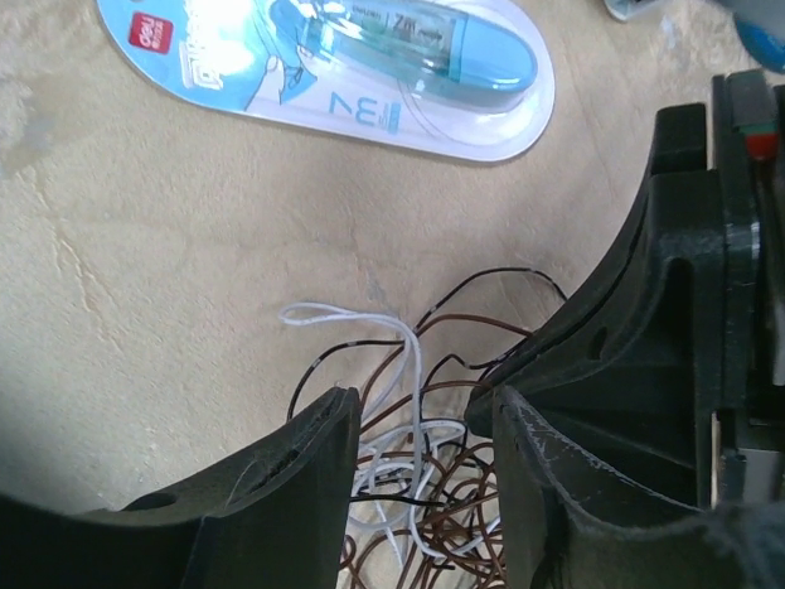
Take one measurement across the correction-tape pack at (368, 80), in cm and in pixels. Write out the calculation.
True size ≈ 15.3 cm
Edge pixels: (153, 80), (553, 80)
Size in pixels = 553 - 153 = 400 px
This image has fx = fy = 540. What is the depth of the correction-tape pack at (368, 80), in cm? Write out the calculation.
Distance = focal length · true size / size in pixels = 540 · 15.3 / 400 = 20.7 cm
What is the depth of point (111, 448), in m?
0.176
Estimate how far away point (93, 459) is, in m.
0.174
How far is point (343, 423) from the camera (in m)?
0.121
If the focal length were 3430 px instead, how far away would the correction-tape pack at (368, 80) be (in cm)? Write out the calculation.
Distance = focal length · true size / size in pixels = 3430 · 15.3 / 400 = 131.2 cm
